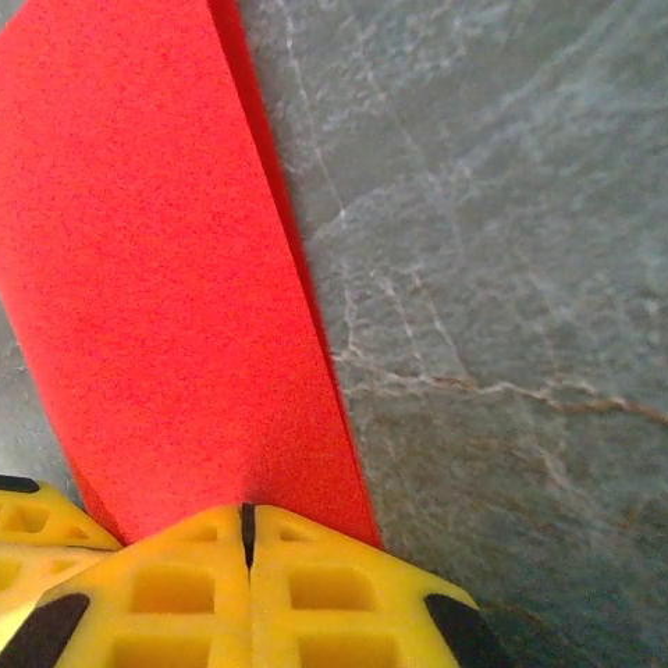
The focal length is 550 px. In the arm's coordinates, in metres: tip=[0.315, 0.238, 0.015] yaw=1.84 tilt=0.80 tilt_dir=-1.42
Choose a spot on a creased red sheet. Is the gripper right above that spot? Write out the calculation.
Creased red sheet: at (106, 142)
Where the gripper would land: (260, 532)
Gap right in the image ≈ -0.033 m
Gap up in the image ≈ 0.063 m
Image right, in the arm's axes = (cos(yaw), sin(yaw)) = (cos(1.84), sin(1.84)) = (-0.266, 0.964)
Image up, in the arm's axes = (-sin(yaw), cos(yaw)) = (-0.964, -0.266)
Move = gap right · image right + gap up · image up = -0.033 · (-0.266, 0.964) + 0.063 · (-0.964, -0.266) = (-0.052, -0.049) m
Goal = tip + move = (0.315, 0.238) + (-0.052, -0.049) = (0.263, 0.189) m
Length of the move = √((-0.052)² + (-0.049)²) = 0.071 m
Lined up (within 0.02 m)? 0.071 ≥ 0.02, so no
